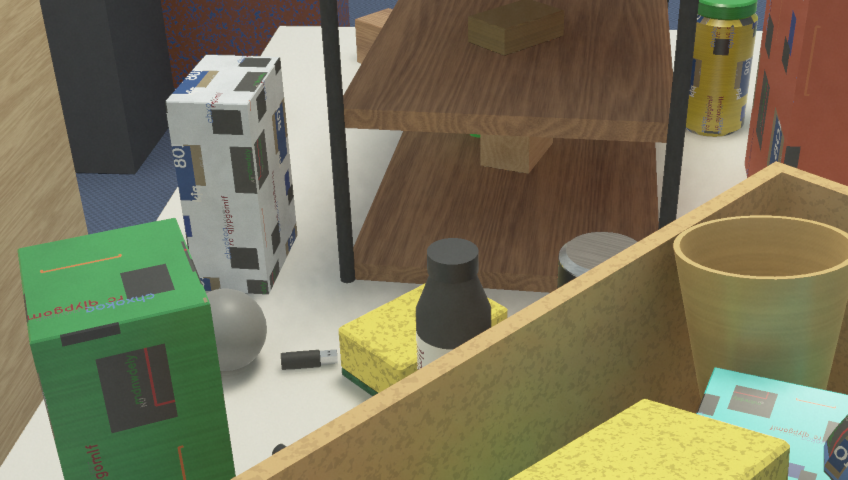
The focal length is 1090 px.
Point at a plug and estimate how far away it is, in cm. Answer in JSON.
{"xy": [308, 359], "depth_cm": 75.3}
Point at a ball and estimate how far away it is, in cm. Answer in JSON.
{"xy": [236, 327], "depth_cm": 72.8}
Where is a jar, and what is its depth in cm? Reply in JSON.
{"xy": [721, 66], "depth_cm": 102.3}
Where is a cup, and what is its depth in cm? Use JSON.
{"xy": [764, 309], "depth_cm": 50.8}
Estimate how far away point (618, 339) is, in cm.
56.8
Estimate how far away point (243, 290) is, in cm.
84.3
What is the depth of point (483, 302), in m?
0.642
